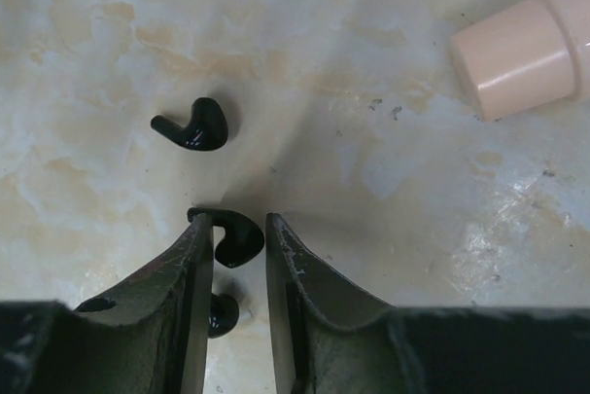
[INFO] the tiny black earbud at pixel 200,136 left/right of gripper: left
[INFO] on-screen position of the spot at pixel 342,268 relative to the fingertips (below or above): below
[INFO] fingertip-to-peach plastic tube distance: 10.5 cm
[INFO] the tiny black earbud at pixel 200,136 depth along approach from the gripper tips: 1.9 cm
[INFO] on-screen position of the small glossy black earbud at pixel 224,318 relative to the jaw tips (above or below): below
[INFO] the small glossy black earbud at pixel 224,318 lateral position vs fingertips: 0.6 cm to the left
